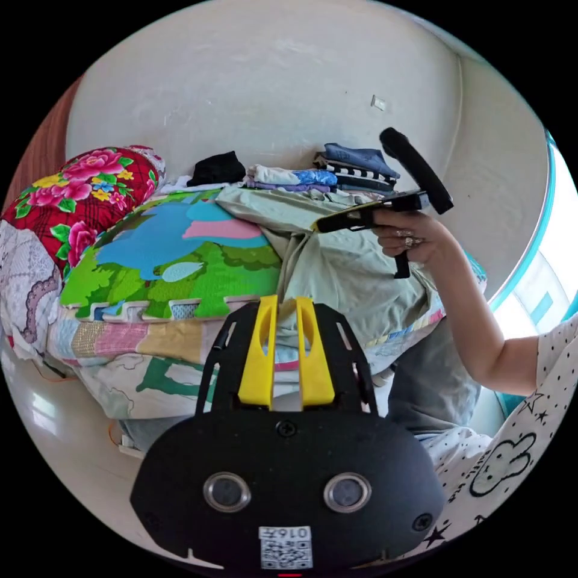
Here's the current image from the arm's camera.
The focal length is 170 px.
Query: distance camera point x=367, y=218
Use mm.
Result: Its depth is about 200 mm.
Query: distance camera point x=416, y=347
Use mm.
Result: Its depth is about 498 mm.
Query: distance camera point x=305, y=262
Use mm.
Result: Its depth is about 327 mm.
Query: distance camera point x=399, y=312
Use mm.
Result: Its depth is about 346 mm.
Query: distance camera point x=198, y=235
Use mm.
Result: Its depth is about 383 mm.
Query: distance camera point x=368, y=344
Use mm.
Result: Its depth is about 336 mm.
